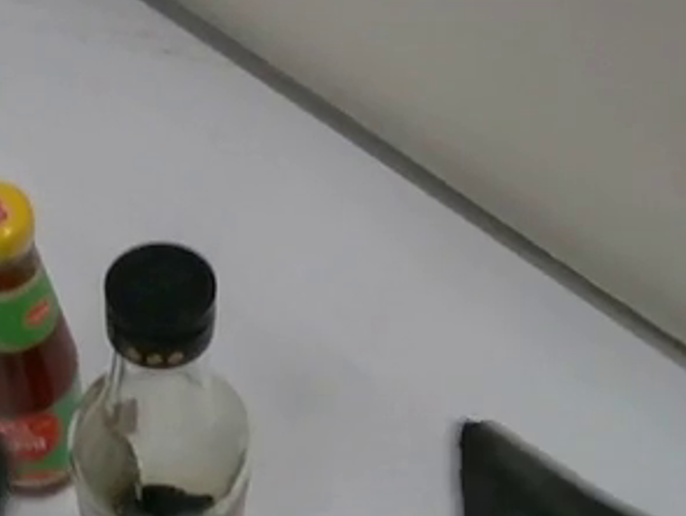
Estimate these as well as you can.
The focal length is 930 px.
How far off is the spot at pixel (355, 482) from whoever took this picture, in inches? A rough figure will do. Somewhere near 19 in.
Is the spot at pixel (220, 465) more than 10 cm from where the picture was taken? Yes
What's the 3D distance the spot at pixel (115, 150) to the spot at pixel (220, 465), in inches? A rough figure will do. Around 15 in.
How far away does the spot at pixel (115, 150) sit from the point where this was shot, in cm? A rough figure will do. It's 63 cm away.
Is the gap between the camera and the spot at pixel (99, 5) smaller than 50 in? Yes
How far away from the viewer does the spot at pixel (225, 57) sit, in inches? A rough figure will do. I'd estimate 28 in.
